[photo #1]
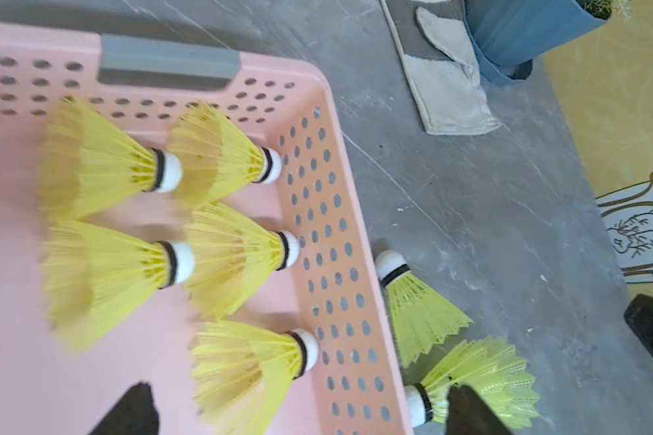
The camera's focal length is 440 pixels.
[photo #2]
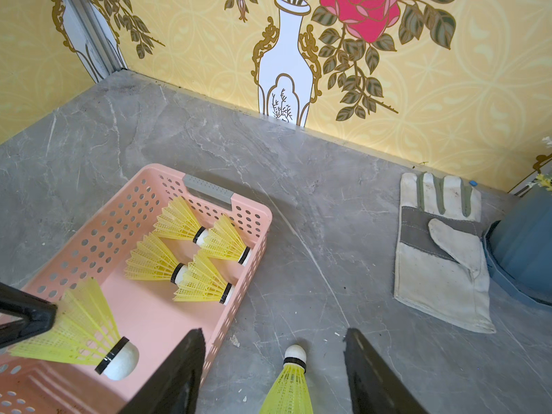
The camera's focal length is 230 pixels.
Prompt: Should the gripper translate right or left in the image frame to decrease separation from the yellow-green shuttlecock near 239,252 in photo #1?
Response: left

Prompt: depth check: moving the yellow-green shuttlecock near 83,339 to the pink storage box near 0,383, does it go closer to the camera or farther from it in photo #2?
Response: farther

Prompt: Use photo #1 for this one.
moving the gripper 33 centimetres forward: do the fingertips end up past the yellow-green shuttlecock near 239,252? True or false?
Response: true

